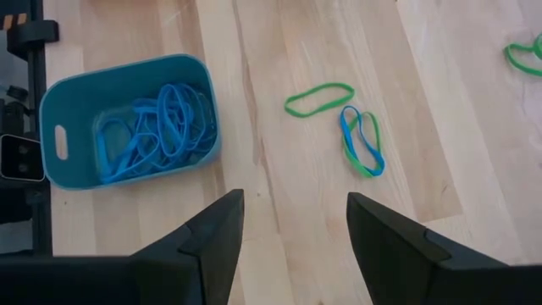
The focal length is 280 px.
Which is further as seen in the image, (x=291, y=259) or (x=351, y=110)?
(x=351, y=110)

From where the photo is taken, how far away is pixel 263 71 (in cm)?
31.0

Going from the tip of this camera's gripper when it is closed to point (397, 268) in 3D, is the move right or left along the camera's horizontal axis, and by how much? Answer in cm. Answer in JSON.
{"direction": "right", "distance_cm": 2.2}

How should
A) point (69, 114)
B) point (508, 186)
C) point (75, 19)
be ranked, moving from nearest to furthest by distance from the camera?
point (69, 114)
point (508, 186)
point (75, 19)

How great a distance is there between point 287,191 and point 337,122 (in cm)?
9.2

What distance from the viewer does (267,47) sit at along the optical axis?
1.036 feet

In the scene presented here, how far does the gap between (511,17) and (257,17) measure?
0.974ft

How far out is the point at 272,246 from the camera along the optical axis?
0.28 m

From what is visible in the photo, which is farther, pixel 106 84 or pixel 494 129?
pixel 494 129

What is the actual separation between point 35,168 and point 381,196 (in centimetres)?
35.1

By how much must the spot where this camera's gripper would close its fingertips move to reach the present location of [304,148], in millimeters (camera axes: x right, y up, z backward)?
(25, 25, -184)

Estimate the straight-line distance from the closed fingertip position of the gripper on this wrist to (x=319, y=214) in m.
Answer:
0.18

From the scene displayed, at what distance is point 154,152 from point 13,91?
0.19 m

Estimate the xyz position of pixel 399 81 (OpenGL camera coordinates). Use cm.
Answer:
(14.3, 8.1, -30.6)

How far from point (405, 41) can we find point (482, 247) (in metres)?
0.24

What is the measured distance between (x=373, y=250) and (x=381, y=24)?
314mm

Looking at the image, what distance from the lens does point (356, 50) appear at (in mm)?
314

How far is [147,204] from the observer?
28.4cm

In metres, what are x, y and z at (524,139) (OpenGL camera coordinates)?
(0.272, 0.016, -0.292)

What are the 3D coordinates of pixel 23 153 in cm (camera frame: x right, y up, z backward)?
(-24.1, 0.1, -26.4)

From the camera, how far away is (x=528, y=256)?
0.27 meters

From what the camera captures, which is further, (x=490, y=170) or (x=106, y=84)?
(x=490, y=170)

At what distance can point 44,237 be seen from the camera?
27.9 centimetres

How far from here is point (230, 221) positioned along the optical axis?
0.08 metres

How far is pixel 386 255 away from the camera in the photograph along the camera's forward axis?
0.08m

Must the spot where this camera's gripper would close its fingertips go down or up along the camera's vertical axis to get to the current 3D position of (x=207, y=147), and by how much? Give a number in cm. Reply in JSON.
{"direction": "up", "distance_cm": 2.5}

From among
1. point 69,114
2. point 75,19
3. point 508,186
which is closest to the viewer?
point 69,114
